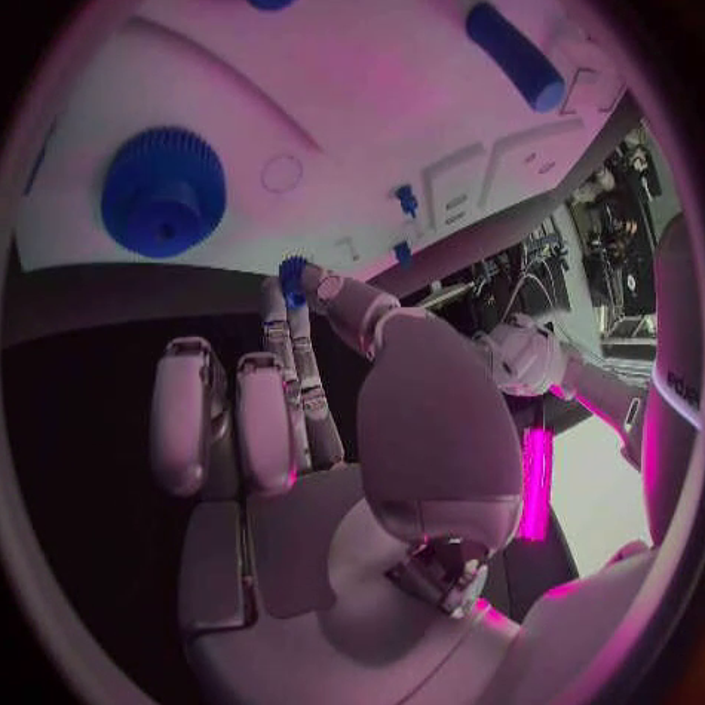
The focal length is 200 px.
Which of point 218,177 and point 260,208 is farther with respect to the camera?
point 260,208

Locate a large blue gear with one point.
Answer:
(165,190)

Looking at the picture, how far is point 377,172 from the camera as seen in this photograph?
118 millimetres

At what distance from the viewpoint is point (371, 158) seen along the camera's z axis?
103 millimetres

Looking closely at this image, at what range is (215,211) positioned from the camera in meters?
0.074

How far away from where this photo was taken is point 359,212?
0.514 feet

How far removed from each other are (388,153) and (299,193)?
0.198 ft

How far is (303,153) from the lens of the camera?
8.4 cm

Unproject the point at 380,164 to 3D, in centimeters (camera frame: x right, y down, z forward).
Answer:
(1.9, -10.0, 11.0)

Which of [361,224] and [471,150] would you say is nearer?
[471,150]

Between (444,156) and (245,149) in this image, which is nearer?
(245,149)

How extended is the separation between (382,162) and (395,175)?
2.2 centimetres

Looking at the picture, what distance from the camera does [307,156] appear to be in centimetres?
8.7

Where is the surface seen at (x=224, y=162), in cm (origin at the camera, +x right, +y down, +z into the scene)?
(-6.0, -7.2, 6.7)

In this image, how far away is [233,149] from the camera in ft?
0.206

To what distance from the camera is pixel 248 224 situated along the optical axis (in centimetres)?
11.4

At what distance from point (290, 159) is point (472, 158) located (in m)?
0.142

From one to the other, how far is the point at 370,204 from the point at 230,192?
10.8 cm
